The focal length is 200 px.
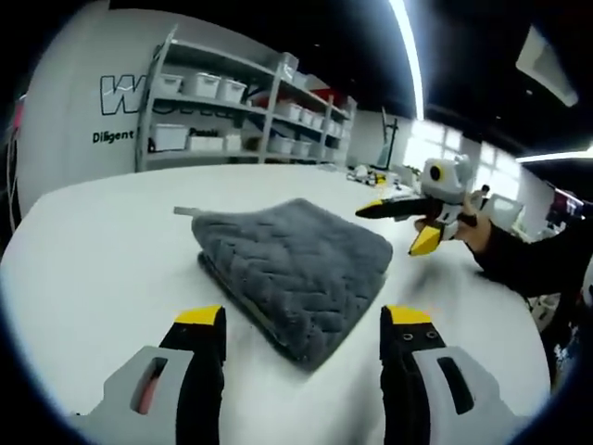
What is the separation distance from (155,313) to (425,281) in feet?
1.108

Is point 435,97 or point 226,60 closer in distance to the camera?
point 226,60

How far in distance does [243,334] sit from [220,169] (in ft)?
2.466

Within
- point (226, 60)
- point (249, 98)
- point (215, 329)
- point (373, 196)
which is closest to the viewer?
point (215, 329)

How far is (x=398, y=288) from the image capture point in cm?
22.2

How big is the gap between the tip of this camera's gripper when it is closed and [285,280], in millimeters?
22

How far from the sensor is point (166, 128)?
1.473 metres

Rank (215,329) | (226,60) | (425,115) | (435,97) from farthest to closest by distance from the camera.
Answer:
(425,115), (435,97), (226,60), (215,329)

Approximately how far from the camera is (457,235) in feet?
0.845

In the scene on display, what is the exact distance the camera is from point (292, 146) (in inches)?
122.83

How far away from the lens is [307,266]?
161 millimetres

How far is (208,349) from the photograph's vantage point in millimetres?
63

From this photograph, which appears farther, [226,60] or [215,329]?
[226,60]

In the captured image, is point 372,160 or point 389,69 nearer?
point 389,69

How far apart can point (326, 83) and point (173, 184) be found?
4.857 m

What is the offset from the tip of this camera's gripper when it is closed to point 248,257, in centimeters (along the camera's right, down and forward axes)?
(-3.9, -2.2, 3.1)

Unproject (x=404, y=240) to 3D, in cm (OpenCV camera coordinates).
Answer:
(22.5, 3.9, 38.0)

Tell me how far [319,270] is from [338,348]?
7.0 centimetres

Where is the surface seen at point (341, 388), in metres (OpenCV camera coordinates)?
(0.029, 0.117, 0.099)

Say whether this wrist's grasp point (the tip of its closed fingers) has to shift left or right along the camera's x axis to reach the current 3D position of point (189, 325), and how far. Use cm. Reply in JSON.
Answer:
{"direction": "left", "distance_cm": 5.2}

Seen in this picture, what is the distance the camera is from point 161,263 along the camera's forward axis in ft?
0.594

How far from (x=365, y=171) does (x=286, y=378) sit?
3.894 ft

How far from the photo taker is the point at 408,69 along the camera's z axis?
233.9 centimetres

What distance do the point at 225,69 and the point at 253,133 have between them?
1.152m

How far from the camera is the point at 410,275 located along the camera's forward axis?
25.5 cm

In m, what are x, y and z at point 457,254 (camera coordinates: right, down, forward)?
(0.384, 0.078, 0.361)

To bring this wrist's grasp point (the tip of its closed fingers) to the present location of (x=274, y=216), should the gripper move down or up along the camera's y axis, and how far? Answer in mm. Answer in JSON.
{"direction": "up", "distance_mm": 57}
